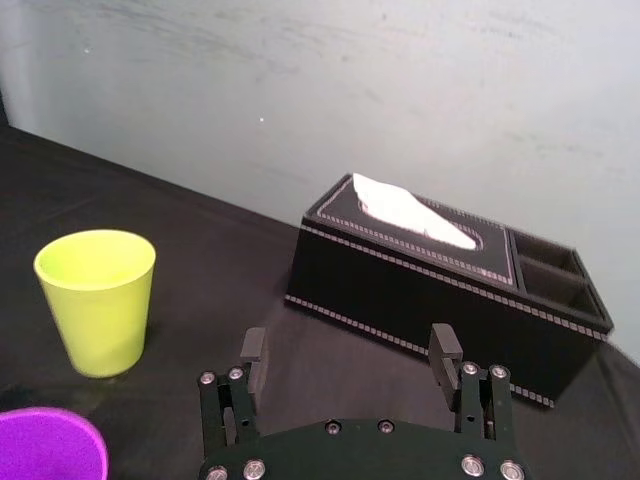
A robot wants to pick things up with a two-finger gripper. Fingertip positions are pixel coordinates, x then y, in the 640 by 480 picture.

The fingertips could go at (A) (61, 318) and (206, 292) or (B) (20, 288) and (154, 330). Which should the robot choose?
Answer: B

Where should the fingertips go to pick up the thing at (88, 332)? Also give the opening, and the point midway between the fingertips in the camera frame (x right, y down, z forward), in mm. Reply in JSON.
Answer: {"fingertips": [[19, 305], [172, 286]], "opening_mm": 86, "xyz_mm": [-142, 31, 251]}

